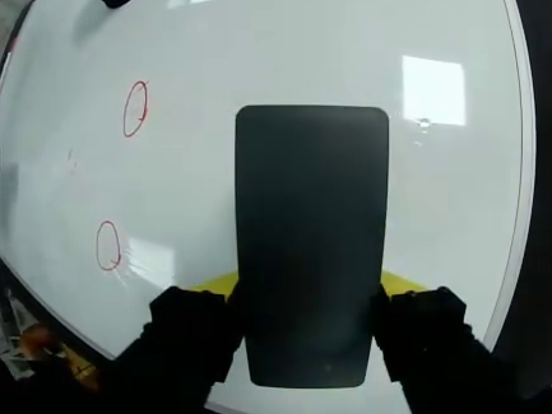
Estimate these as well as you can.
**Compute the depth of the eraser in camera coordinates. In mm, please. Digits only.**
82

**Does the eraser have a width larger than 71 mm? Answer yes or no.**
No.

